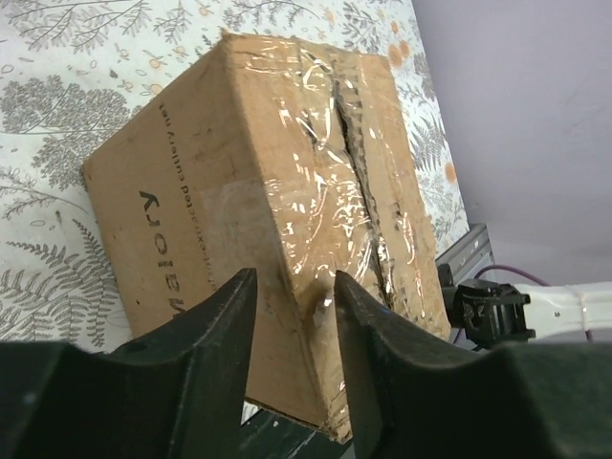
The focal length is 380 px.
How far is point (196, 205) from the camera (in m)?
0.175
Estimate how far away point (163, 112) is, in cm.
17.4
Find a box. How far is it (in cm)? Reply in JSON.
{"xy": [266, 163], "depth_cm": 13.8}
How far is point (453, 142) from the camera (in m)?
0.752
